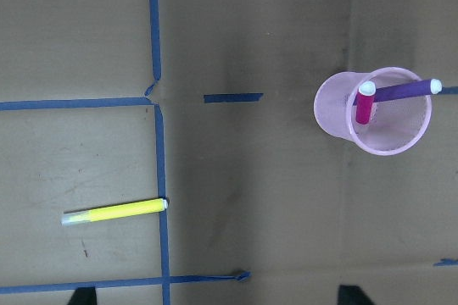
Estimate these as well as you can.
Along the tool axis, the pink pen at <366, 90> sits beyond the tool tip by 0.23 metres.
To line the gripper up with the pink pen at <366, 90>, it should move 0.16 metres to the right and 0.09 metres up.
